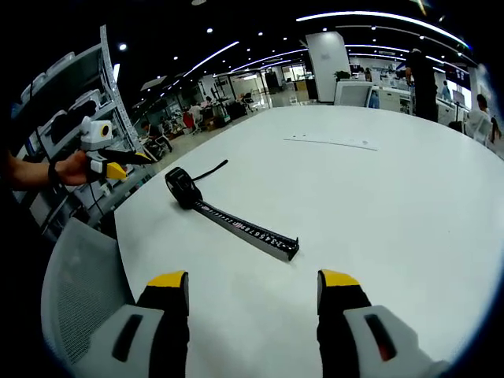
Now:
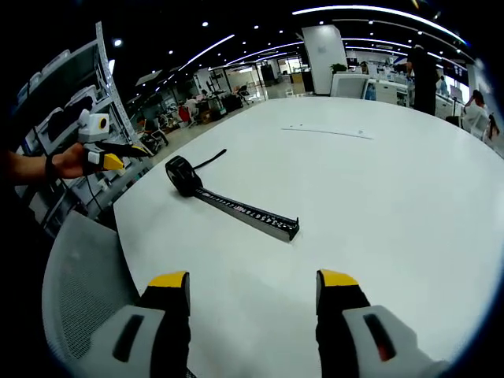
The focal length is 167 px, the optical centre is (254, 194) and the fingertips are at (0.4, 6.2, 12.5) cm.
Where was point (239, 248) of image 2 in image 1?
[237, 265]
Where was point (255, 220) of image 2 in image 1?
[254, 238]
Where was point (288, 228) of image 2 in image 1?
[288, 248]
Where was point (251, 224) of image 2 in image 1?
[250, 241]
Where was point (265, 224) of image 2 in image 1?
[264, 242]
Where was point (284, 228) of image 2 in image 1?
[283, 248]
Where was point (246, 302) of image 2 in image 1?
[247, 308]
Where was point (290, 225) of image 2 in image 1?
[289, 245]
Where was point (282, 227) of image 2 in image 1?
[281, 247]
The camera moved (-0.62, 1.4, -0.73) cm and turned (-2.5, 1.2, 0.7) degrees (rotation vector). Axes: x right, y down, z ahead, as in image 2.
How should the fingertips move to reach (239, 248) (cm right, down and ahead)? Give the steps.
In image 1: (237, 265)
Lens distortion: too large to triangulate
Depth by eye: about 22.7 cm
Right of the camera: about -2.2 cm
Down from the camera: about 7.7 cm
From the fingertips = (right, down, depth) - fingertips = (-2.2, 7.7, 22.7) - (0.4, 6.2, 12.5) = (-2.6, 1.5, 10.2) cm
Between the fingers? no
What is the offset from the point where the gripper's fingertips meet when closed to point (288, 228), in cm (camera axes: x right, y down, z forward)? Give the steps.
In image 1: (288, 248)
Lens distortion: too large to triangulate
Depth by eye: about 21.3 cm
Right of the camera: about 4.5 cm
Down from the camera: about 4.5 cm
From the fingertips = (right, down, depth) - fingertips = (4.5, 4.5, 21.3) - (0.4, 6.2, 12.5) = (4.1, -1.7, 8.8) cm
Between the fingers? no
